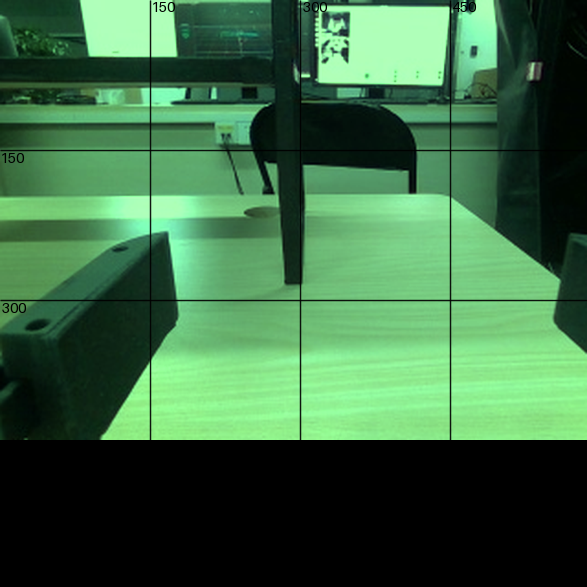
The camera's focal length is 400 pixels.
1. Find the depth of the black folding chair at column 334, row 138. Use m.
Roughly 1.00 m.
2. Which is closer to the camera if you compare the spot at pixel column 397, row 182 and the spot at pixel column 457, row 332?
The spot at pixel column 457, row 332.
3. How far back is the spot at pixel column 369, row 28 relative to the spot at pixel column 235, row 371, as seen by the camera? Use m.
Roughly 1.48 m.
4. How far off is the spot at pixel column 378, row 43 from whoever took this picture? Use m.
Roughly 1.71 m.
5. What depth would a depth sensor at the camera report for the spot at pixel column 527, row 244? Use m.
Roughly 1.25 m.
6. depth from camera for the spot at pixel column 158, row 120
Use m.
Roughly 1.56 m.
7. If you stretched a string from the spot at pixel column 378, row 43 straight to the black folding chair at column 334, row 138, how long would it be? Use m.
Roughly 0.94 m.
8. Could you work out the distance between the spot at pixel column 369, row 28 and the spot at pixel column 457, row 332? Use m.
Roughly 1.73 m.
